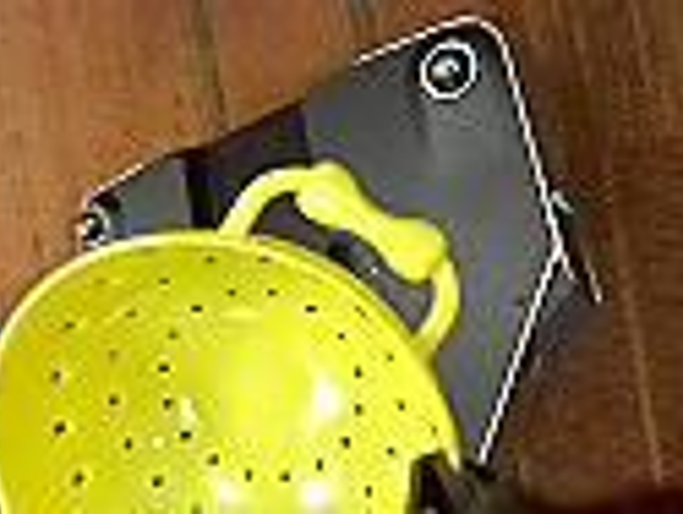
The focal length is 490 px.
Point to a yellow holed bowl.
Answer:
(199, 390)

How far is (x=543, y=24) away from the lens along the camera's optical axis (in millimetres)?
677

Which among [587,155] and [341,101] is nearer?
[341,101]

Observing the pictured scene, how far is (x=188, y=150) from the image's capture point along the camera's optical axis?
26.05 inches

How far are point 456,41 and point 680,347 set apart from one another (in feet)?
1.645

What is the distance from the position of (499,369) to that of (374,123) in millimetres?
268

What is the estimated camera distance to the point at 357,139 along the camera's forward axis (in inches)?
20.09

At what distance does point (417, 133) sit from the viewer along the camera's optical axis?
0.475 meters

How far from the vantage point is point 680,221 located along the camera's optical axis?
620mm

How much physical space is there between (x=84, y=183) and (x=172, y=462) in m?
1.156

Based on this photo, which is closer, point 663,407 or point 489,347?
point 489,347

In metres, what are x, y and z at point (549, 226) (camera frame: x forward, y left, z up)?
(0.407, -0.175, 0.025)

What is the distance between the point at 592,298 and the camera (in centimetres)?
44.7

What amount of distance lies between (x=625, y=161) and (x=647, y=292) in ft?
0.590

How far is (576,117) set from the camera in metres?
0.667

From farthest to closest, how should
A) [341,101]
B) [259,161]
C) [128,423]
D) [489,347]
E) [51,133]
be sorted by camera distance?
[51,133]
[259,161]
[341,101]
[489,347]
[128,423]

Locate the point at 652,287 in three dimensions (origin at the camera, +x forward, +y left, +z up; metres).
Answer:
(0.639, -0.418, -0.040)

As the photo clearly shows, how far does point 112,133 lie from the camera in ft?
3.584
